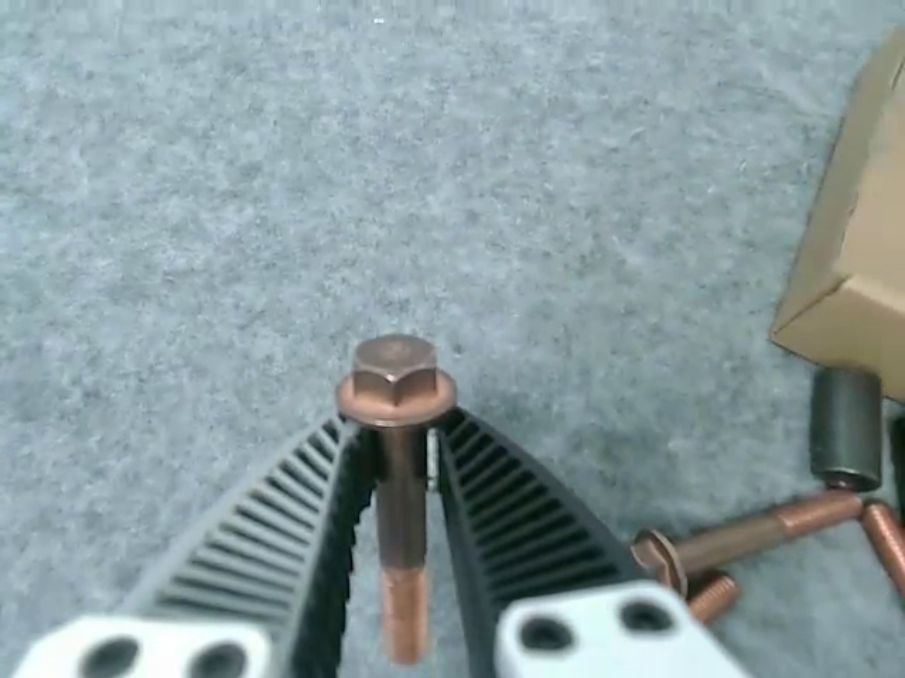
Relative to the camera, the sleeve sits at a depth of 18 cm.
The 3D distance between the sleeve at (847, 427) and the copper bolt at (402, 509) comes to 14 cm.
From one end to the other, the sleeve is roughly 4 cm.
